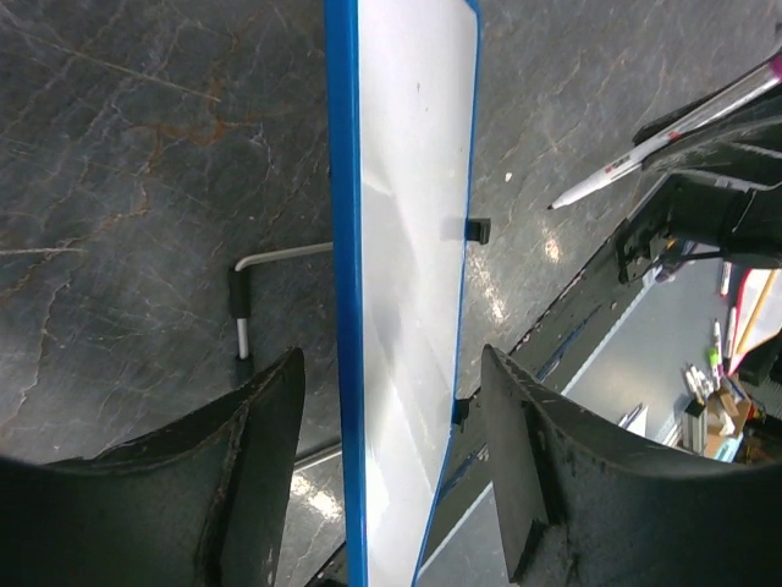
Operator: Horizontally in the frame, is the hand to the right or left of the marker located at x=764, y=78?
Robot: Left.
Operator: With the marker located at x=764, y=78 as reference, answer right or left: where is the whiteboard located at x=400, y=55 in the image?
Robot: Left.
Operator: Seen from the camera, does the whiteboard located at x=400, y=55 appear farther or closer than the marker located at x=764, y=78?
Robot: Closer.
